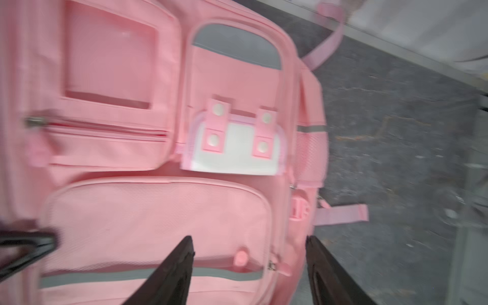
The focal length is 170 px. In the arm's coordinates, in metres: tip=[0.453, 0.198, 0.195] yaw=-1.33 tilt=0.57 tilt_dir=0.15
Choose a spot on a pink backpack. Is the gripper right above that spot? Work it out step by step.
Pink backpack: pixel (158, 100)
Spot straight below the gripper: (243, 207)
Offset right in the image ≈ -0.088 m
Offset up in the image ≈ 0.104 m
Image right, in the arm's axes = (cos(yaw), sin(yaw)) = (cos(-1.33), sin(-1.33)) = (0.238, -0.971)
Image up, in the arm's axes = (-sin(yaw), cos(yaw)) = (0.971, 0.238)
Move = offset right × image right + offset up × image up = -0.088 × (0.238, -0.971) + 0.104 × (0.971, 0.238) = (0.080, 0.110) m
Target = tip + move = (0.453, 0.198) + (0.080, 0.110) = (0.533, 0.308) m
Length of the move = √(0.080² + 0.110²) = 0.136 m
Lined up (within 0.02 m)? 0.136 ≥ 0.02, so no
